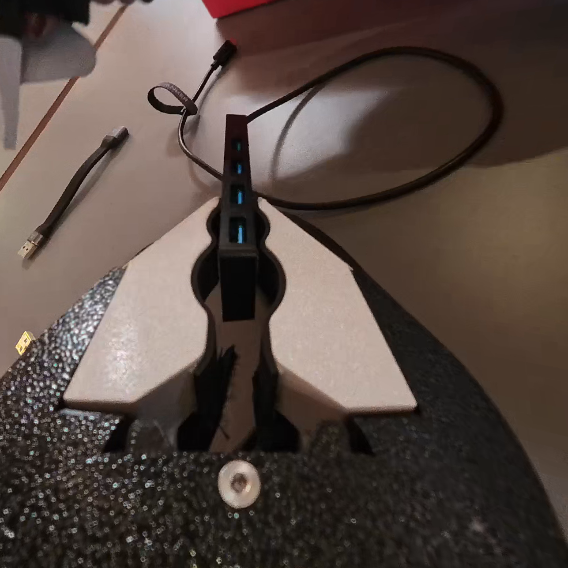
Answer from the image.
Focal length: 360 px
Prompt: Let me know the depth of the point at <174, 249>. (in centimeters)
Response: ~9.8 cm

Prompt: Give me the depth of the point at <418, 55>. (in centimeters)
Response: ~21.5 cm

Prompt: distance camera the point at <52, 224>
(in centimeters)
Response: ~26.2 cm

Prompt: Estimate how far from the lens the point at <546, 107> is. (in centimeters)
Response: ~17.5 cm

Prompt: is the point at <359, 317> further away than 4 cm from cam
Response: yep

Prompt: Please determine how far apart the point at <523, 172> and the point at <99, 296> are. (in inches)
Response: ~7.0 in

